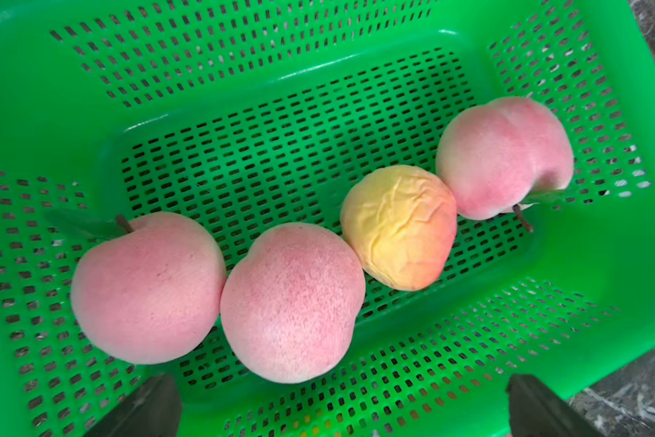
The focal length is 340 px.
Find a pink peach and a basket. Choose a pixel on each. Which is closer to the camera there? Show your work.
Pink peach: at (292, 302), depth ~ 17.3 cm
Basket: at (649, 236), depth ~ 20.9 cm
Compare the depths: 17.3 < 20.9
Answer: pink peach
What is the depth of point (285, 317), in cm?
17.1
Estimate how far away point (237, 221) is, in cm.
24.9
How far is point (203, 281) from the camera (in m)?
0.177
